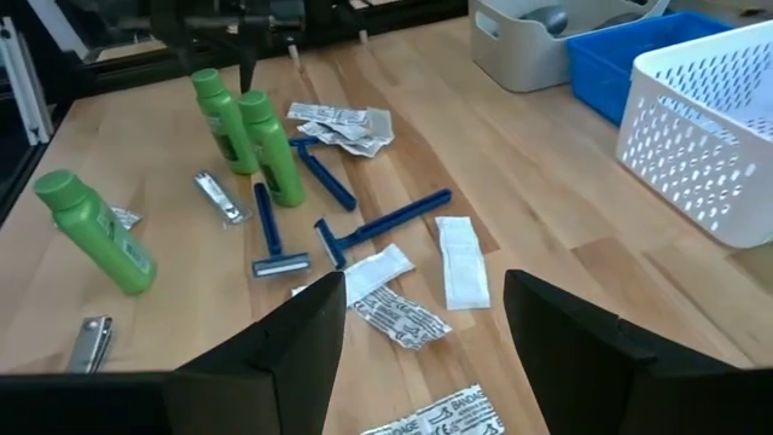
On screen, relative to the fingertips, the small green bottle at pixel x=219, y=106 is higher.
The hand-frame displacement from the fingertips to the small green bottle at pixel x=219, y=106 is 16.0 centimetres to the left, 2.7 centimetres up and 24.6 centimetres forward.
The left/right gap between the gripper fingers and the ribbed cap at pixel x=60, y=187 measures 20.7 centimetres to the left.
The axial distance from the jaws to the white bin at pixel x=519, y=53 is 35.4 centimetres.
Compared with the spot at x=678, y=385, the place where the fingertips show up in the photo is higher.
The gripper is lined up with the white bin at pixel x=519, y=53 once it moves 12.2 centimetres to the right and 7.2 centimetres up.
